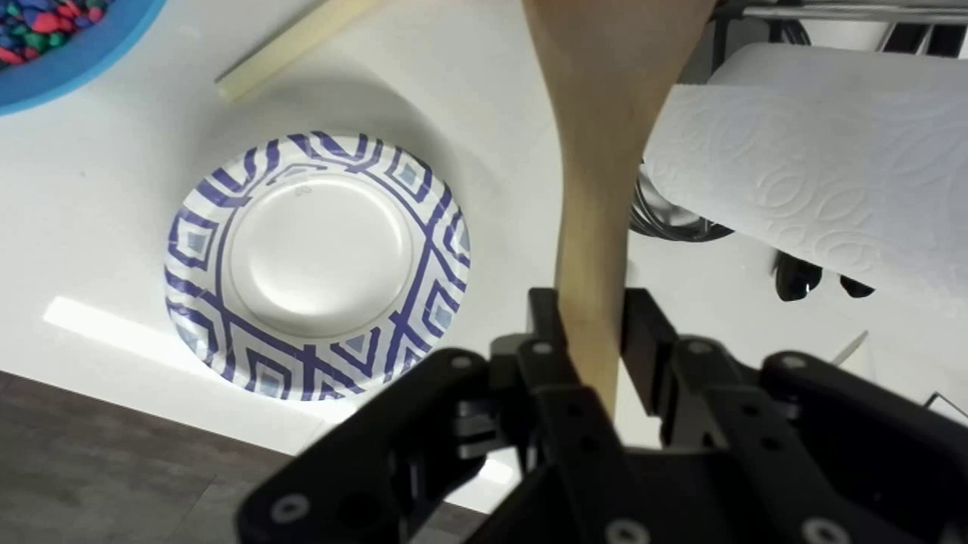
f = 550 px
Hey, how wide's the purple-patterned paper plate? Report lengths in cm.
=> 14.9 cm
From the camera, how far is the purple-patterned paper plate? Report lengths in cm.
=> 31.6 cm
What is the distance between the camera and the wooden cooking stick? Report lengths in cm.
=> 16.0 cm
